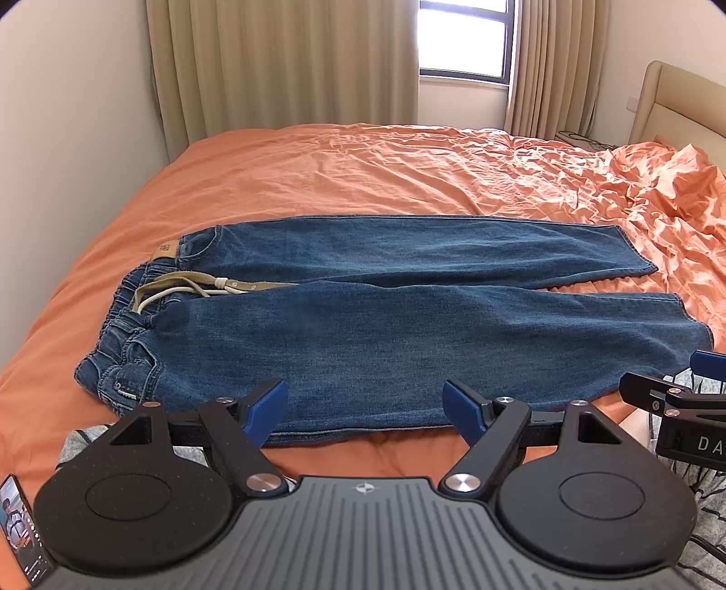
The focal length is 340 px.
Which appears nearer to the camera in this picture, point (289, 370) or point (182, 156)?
point (289, 370)

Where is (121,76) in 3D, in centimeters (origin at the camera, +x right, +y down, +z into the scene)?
(-115.6, -106.2, 101.5)

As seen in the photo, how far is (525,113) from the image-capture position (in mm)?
1580

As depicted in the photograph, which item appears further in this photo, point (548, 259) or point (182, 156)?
point (182, 156)

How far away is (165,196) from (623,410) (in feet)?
3.043

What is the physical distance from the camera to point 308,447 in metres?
0.300

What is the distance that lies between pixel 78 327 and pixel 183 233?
266 mm

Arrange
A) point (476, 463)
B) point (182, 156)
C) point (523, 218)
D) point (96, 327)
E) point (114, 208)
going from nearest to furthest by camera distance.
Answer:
point (476, 463)
point (96, 327)
point (523, 218)
point (182, 156)
point (114, 208)

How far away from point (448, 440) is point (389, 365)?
0.108m

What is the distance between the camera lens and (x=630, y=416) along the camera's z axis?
0.241 metres

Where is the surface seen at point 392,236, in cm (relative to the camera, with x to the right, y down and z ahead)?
(4.7, -10.9, 56.4)

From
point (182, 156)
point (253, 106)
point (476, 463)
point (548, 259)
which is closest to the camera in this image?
point (476, 463)

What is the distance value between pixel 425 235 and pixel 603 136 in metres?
1.959

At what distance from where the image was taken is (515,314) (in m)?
0.398

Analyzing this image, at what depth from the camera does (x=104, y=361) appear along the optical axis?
30.6 cm

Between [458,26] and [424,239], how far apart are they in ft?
5.775

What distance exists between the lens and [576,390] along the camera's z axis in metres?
0.336

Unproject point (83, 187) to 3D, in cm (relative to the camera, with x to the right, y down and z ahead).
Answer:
(-109.5, -44.0, 91.9)

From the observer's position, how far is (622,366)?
342 mm

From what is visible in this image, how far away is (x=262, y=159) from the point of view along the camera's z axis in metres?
0.822

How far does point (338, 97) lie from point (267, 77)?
1.274 ft

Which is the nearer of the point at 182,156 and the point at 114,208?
the point at 182,156

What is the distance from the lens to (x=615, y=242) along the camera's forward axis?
57.7 cm
